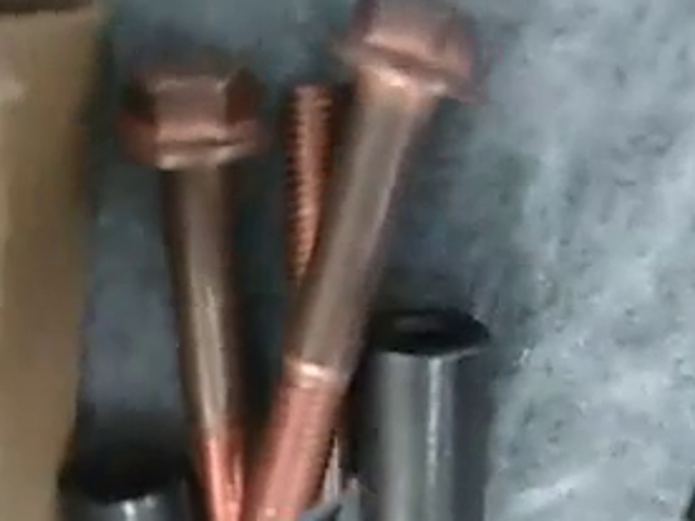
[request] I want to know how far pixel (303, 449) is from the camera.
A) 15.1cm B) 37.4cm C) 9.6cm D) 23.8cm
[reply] A)
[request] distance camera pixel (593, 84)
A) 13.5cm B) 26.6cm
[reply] A)
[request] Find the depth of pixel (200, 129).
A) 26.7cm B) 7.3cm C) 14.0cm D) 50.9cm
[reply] C)
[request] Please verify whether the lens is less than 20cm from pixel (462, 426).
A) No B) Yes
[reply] B)
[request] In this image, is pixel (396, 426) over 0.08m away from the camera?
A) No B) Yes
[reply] B)
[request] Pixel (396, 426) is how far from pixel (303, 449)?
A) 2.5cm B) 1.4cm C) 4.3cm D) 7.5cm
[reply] B)
